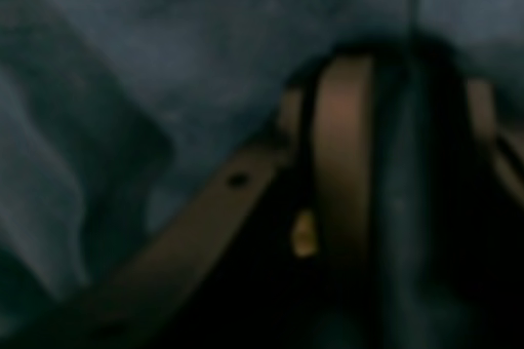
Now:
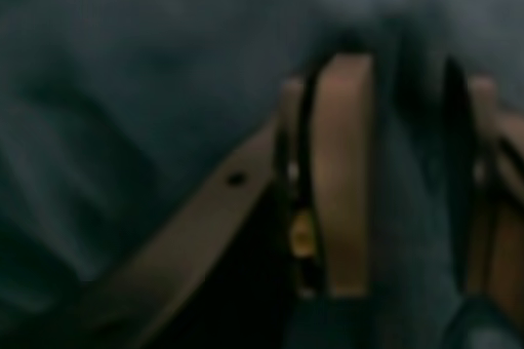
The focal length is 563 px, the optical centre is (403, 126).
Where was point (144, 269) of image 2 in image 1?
on the gripper
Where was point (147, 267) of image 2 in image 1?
on the gripper
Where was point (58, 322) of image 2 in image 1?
on the gripper
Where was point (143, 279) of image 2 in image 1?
on the gripper
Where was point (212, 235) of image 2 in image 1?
on the gripper
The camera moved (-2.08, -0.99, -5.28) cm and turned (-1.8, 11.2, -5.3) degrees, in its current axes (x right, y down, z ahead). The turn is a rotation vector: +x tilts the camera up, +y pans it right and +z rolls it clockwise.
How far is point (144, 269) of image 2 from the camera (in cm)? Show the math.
Same point in image 1: it moves with the camera, so can't triangulate
Depth by eye ≈ 6.7 cm
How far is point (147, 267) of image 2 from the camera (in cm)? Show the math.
Same point in image 1: it moves with the camera, so can't triangulate
Depth by eye ≈ 6.7 cm
